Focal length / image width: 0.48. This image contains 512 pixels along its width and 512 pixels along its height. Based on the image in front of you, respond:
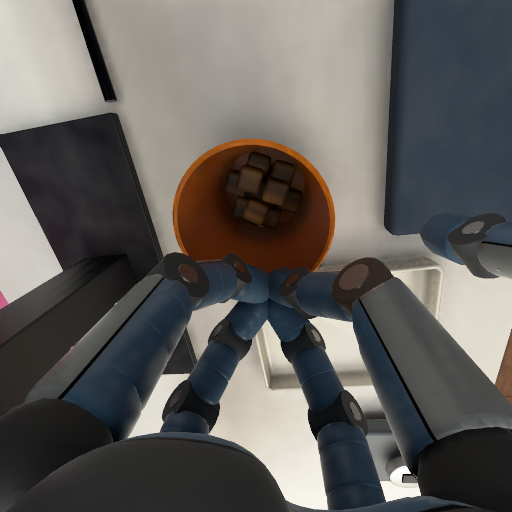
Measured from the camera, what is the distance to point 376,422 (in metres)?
0.397

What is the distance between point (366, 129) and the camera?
0.254 metres

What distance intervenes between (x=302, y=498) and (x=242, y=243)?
0.609 metres

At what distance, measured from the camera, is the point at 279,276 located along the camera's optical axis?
0.145 m

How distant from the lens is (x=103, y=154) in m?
0.276

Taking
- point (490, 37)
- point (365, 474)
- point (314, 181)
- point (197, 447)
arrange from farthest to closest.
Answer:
point (490, 37)
point (314, 181)
point (365, 474)
point (197, 447)

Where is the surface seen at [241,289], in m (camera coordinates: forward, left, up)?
(0.136, 0.008, -0.018)

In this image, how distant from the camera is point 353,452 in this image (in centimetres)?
11.1

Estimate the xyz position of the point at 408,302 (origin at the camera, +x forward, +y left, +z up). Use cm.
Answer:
(7.5, -4.4, -1.4)

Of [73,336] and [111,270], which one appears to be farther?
[111,270]

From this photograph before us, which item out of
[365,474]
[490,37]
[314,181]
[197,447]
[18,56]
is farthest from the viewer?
[18,56]

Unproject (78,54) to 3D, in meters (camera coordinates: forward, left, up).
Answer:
(0.251, 0.172, 0.195)

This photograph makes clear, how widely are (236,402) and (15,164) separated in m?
0.447

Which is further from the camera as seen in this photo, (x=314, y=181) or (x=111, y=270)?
(x=111, y=270)

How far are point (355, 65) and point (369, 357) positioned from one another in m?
0.265

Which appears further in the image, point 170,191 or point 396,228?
point 170,191

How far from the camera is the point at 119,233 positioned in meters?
0.313

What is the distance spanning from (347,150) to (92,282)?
0.292 m

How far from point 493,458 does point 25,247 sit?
46.6 cm

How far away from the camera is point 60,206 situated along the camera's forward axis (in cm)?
30.6

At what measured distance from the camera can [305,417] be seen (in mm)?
437

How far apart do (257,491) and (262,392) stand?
1.444 feet

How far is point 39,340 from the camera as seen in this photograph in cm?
20.5
